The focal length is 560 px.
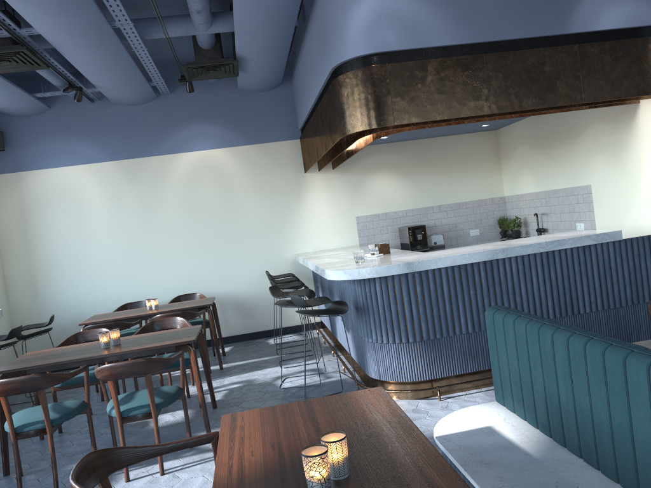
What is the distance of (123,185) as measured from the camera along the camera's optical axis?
756 cm

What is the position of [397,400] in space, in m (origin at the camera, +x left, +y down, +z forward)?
(-0.57, 1.26, 4.52)

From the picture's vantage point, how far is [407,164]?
26.6 ft

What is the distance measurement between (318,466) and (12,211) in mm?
7185

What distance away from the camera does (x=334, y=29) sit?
4.72 metres

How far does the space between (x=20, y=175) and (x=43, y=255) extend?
1088 mm

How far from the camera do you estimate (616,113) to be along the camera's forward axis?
566 cm

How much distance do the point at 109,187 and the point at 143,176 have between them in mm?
461

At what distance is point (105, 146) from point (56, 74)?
1.49m

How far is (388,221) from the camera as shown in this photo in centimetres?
808

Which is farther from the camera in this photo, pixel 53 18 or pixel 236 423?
pixel 53 18

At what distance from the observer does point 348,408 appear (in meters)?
2.25

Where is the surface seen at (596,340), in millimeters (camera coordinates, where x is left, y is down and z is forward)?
(-979, 348, 2035)

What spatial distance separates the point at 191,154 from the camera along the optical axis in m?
7.68

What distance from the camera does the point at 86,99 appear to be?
7.48 metres

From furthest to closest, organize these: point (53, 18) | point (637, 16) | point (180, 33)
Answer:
point (180, 33), point (637, 16), point (53, 18)

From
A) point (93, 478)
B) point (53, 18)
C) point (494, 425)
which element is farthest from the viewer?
point (53, 18)

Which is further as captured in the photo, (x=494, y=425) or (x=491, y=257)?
(x=491, y=257)

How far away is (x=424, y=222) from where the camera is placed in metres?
8.16

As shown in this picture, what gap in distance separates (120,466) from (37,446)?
120 inches

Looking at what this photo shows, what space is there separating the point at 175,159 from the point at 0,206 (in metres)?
2.32

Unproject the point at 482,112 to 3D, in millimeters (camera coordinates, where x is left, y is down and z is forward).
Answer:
(-1308, -1097, 4687)

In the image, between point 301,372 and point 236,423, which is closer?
point 236,423
